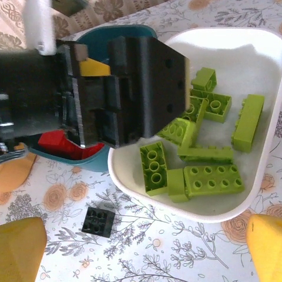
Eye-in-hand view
At what distance from the camera does the loose black lego at (98, 221) appear?
(A) 28.6cm
(B) 18.9cm

(A) 28.6cm

Need depth of pixel (114, 174) from the camera.
(A) 105.3cm
(B) 51.8cm
(C) 25.5cm

(C) 25.5cm

What's the range from the camera to the white tub at (268, 52)?
(A) 15.5cm
(B) 28.4cm
(C) 8.5cm
(D) 4.6cm

(B) 28.4cm

Is distance camera to pixel (59, 208) smaller than 14cm?
(A) No
(B) Yes

(A) No

